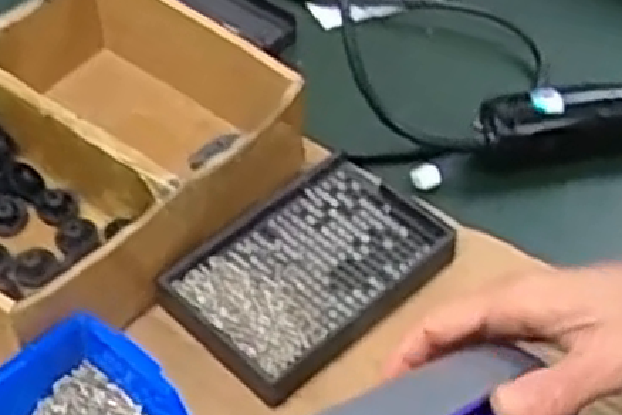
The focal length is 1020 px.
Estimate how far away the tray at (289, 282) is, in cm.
53.6
